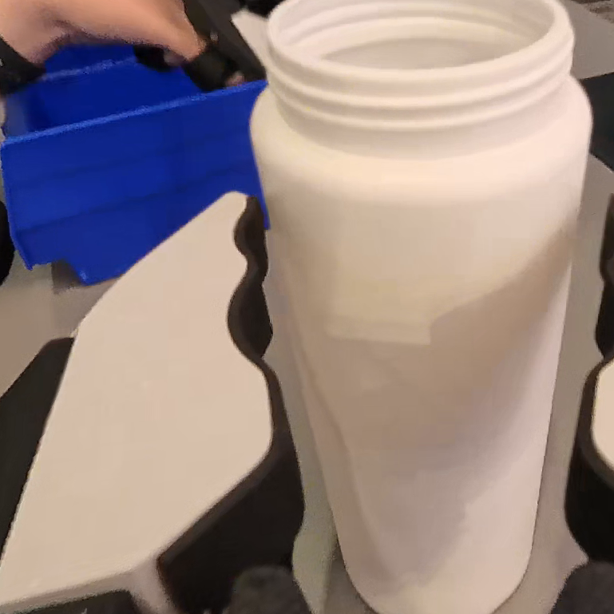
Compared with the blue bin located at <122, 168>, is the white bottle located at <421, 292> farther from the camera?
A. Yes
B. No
B
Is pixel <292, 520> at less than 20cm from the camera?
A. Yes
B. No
A
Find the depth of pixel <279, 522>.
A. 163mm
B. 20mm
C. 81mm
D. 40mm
C
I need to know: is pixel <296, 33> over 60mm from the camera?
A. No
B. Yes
B
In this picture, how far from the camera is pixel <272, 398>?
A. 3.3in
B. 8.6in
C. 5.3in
A
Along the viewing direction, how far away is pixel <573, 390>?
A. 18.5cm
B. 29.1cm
B
